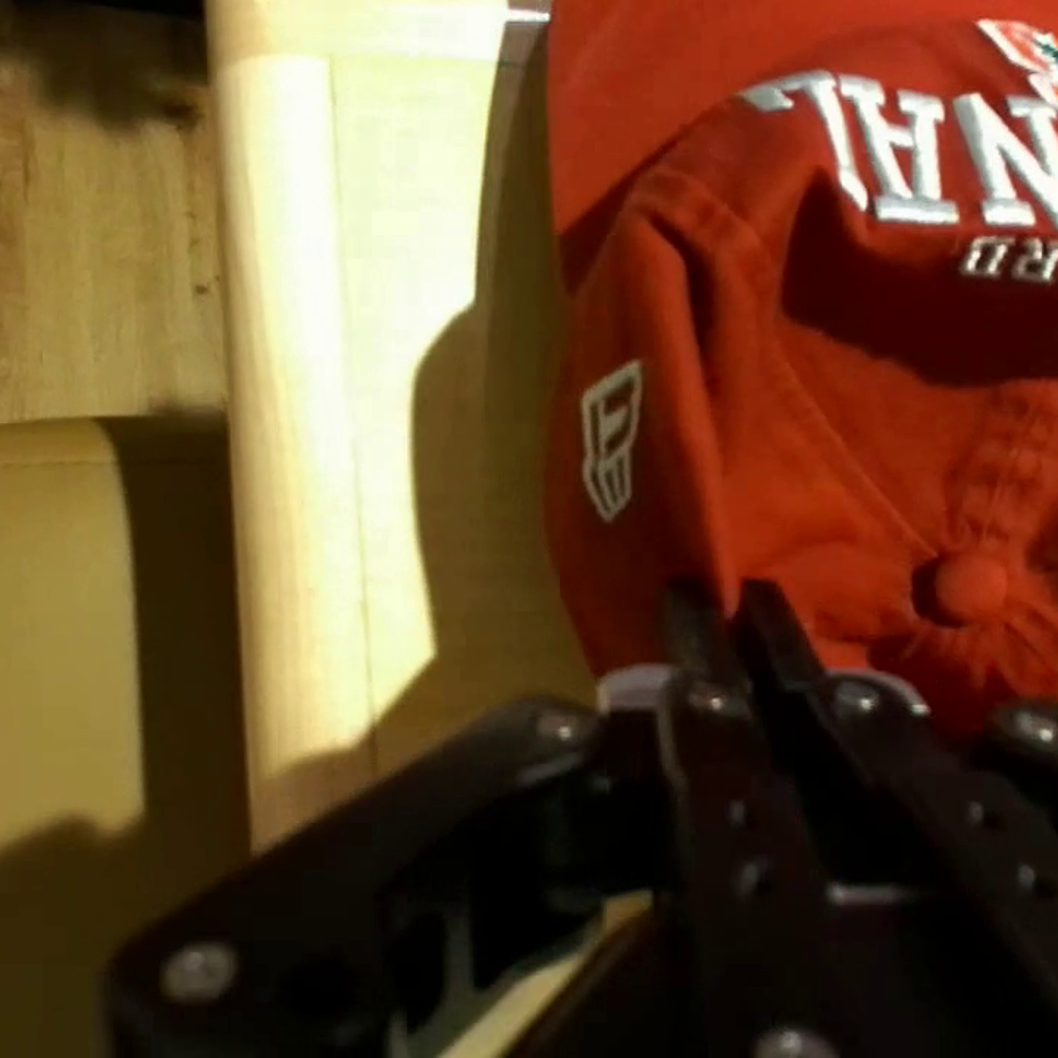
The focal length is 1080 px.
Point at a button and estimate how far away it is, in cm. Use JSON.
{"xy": [973, 575], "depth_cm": 19.7}
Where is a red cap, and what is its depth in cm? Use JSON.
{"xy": [986, 379], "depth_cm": 19.7}
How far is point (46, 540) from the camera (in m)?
0.283
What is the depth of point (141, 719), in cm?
28.5
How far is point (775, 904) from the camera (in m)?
0.086
